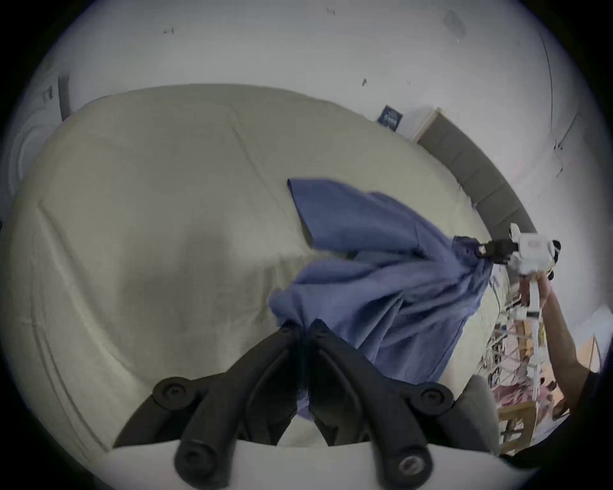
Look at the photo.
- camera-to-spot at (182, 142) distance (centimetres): 23
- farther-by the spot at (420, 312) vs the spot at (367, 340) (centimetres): 4
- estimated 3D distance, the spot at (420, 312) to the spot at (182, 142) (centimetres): 45
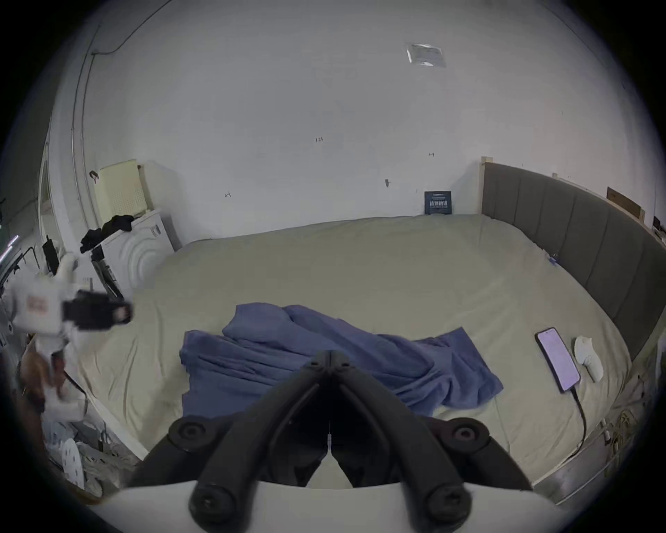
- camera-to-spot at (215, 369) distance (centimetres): 32
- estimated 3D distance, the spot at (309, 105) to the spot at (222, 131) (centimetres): 55
